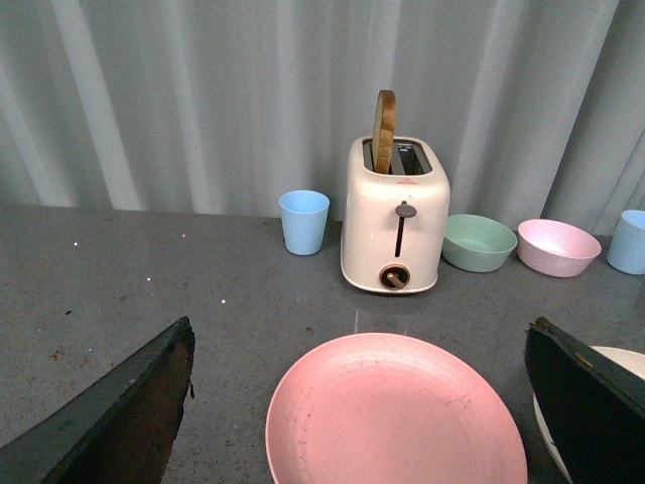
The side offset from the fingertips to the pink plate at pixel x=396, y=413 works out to 6.6 cm right.
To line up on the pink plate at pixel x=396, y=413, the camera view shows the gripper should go down.
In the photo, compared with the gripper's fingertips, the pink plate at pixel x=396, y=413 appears lower.
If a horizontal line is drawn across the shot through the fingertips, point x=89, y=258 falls above it.
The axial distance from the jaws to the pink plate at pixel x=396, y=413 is 18.8 cm.
